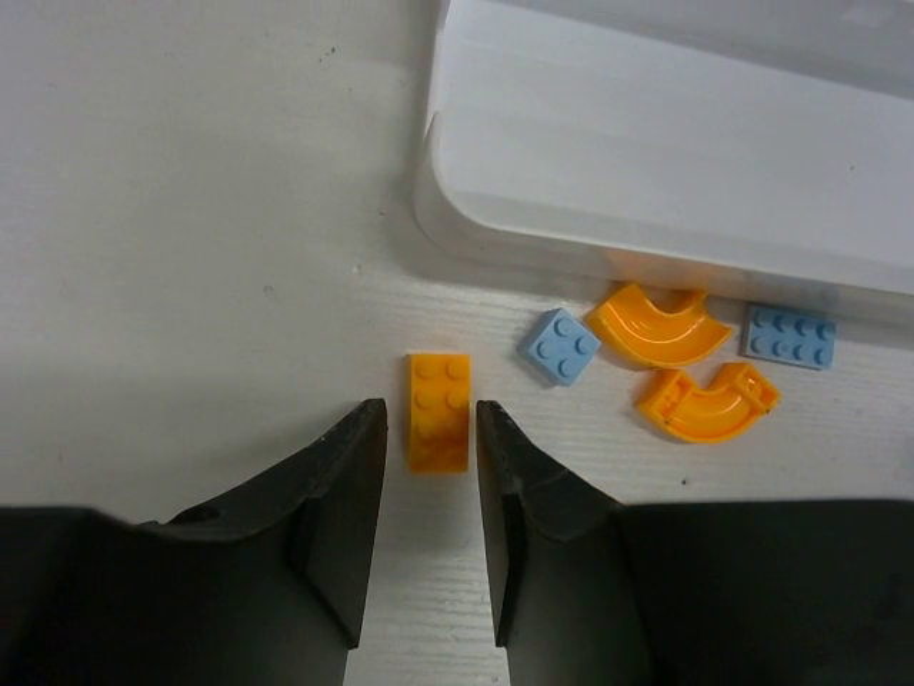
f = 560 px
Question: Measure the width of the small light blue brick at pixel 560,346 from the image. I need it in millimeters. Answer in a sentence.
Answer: A grasp on the small light blue brick at pixel 560,346 requires a jaw opening of about 17 mm.

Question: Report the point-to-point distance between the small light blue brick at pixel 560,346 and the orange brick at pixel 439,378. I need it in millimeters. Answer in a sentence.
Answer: The straight-line distance between the small light blue brick at pixel 560,346 and the orange brick at pixel 439,378 is 35 mm.

